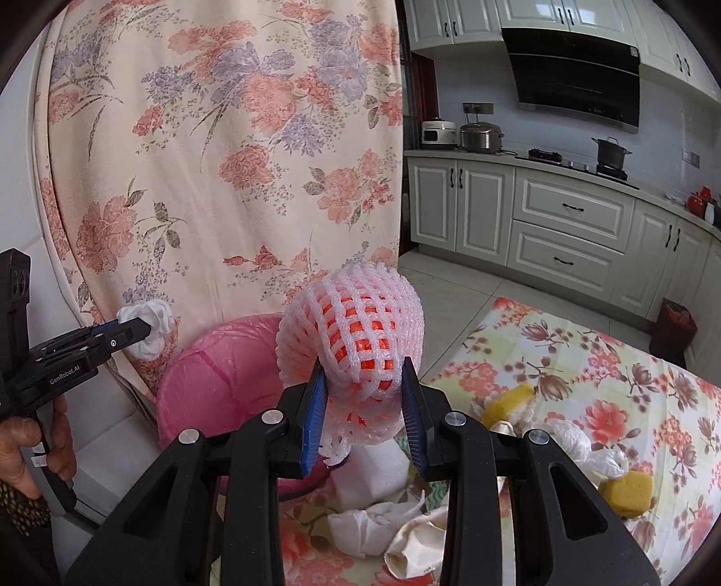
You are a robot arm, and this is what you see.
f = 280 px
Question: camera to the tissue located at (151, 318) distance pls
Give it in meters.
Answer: 0.175 m

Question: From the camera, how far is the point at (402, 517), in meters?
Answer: 0.170 m

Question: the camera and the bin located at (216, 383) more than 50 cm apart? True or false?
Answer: false

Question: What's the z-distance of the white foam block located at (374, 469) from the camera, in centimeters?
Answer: 19.2 cm

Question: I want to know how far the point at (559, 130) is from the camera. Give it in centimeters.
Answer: 127.2 cm

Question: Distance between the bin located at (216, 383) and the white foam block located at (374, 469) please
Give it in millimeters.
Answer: 292 mm

